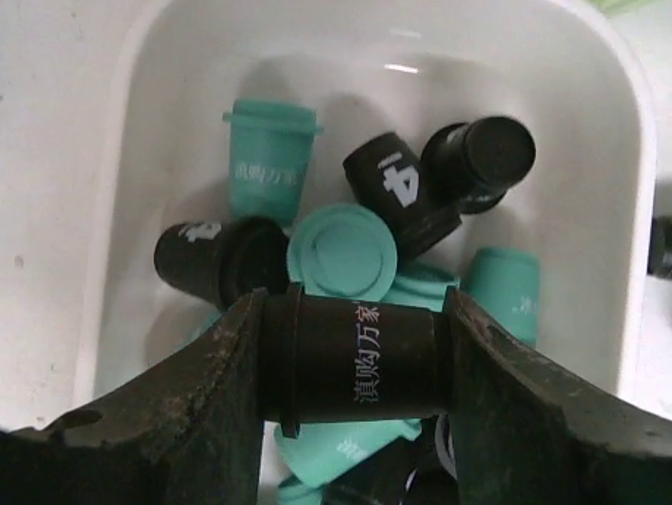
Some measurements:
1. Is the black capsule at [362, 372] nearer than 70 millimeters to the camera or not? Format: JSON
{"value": false}
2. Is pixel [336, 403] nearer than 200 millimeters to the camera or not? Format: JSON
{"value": true}
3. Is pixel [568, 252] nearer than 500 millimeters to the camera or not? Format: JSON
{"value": true}
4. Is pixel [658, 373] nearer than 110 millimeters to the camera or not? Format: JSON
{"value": false}
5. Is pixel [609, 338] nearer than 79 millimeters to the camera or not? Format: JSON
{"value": false}
